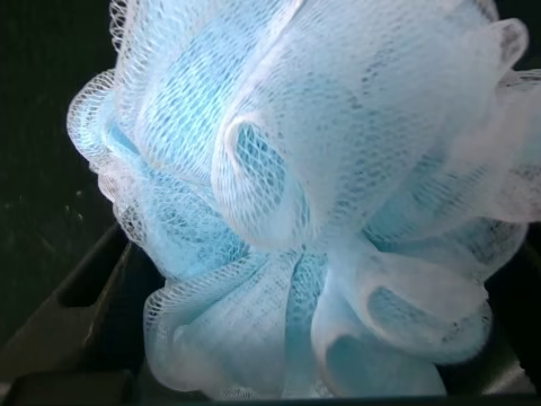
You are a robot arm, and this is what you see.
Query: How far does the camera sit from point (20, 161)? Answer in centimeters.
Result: ~16.2 centimeters
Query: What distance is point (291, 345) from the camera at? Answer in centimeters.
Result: ~8.3 centimeters
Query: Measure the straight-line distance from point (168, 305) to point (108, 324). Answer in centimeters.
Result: ~1.4 centimeters
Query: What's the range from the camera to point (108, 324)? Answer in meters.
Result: ~0.075 meters
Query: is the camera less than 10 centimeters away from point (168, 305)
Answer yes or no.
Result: Yes
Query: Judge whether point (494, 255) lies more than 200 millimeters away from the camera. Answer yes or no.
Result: No
